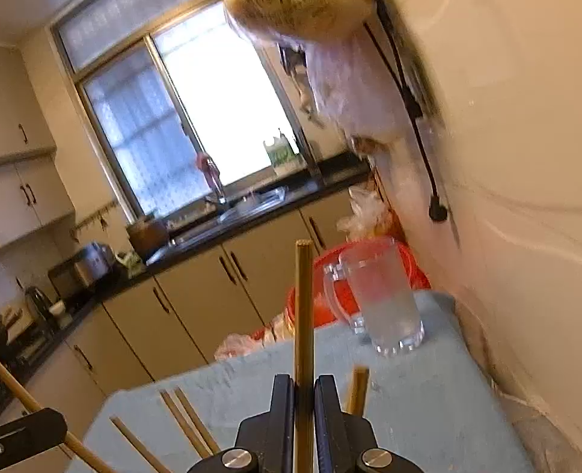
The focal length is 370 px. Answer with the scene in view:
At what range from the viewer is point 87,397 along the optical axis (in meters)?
1.287

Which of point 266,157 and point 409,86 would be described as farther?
point 266,157

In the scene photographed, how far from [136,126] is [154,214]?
649mm

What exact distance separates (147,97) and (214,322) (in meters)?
1.459

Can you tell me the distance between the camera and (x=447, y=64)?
40.6cm

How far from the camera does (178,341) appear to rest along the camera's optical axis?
5.654 ft

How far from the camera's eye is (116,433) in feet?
1.822

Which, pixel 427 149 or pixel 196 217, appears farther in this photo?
pixel 196 217

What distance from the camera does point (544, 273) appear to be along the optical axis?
359 mm

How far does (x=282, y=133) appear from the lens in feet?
6.636

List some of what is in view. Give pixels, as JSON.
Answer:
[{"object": "glass mug", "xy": [380, 298]}]

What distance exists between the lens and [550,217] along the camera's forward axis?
31.1 centimetres

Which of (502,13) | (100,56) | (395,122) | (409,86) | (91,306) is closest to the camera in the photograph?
(502,13)

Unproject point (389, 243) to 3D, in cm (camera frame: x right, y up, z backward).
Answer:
(13.0, -0.8, -47.4)

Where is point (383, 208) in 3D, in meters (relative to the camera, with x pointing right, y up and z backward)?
(0.327, 0.103, -1.288)

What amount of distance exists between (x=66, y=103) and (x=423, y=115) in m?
2.255

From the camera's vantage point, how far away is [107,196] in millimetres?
2095

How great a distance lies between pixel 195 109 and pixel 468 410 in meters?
2.124
